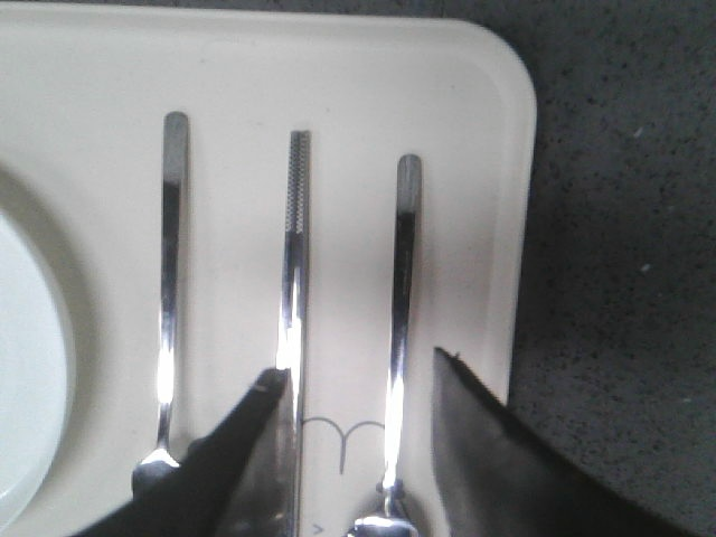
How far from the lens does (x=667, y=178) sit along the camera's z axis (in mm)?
216

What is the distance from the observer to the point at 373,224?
0.22 m

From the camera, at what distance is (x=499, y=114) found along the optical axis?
0.22m

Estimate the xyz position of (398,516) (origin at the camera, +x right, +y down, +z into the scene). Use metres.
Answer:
(0.018, 0.105, 0.223)

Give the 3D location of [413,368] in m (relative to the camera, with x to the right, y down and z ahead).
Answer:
(0.024, 0.047, 0.227)

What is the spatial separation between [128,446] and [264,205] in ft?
0.39

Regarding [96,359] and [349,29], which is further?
[96,359]

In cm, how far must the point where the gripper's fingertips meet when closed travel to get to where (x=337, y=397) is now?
11.7

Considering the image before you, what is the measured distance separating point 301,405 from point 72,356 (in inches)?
3.70

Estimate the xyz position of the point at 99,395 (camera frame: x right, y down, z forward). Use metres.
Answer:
(-0.109, 0.059, 0.236)

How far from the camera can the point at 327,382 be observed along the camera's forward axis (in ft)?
0.75

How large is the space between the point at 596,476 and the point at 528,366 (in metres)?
0.05

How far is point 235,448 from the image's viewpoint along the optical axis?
82 mm

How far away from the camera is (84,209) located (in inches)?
9.07

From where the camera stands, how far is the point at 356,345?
0.23m

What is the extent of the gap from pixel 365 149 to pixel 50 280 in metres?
0.14

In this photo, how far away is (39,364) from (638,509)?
0.23 meters

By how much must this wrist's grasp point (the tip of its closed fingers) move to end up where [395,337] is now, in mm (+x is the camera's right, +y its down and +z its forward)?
(14, 2, 109)

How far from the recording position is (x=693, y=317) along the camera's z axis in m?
0.22

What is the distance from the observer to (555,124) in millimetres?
218

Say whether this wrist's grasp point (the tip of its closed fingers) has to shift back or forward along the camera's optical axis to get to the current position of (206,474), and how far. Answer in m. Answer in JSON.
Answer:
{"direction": "back", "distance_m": 0.041}

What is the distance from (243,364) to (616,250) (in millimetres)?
158

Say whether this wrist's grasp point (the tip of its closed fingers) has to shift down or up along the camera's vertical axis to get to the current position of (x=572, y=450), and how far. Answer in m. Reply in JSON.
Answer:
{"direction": "down", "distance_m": 0.047}
